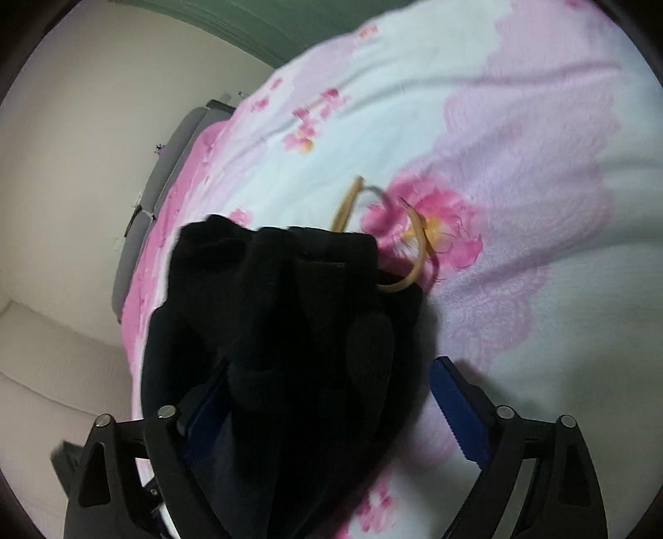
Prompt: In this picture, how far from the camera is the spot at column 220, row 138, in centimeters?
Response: 85.8 centimeters

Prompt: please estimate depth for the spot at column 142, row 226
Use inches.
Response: 57.7 inches

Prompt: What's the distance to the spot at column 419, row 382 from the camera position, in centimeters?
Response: 12.9 centimeters

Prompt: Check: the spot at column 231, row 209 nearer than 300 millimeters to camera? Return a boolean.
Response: False

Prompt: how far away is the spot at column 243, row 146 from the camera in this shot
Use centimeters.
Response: 43.6 centimeters

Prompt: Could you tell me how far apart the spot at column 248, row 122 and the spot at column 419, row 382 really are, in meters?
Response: 0.621 meters

